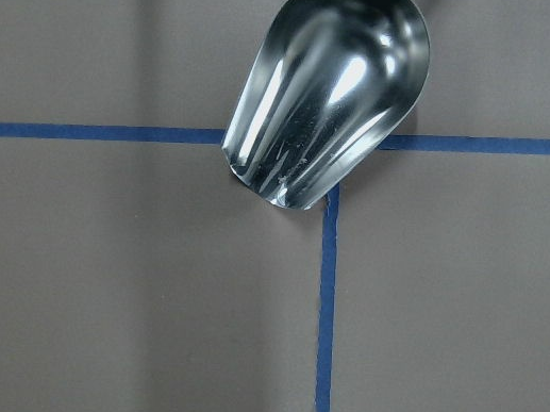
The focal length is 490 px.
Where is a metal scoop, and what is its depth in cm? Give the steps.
Location: (330, 94)
Opposite edges: (264, 39), (413, 108)
Apparent size = sqrt((413 - 264)**2 + (108 - 39)**2) = 164 px
Physical size ~ 9.7 cm
Depth = focal length * physical size / apparent size = 490 * 9.7 / 164 = 29.0 cm
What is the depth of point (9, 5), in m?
0.34
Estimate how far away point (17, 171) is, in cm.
34.4
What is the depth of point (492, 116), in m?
0.32
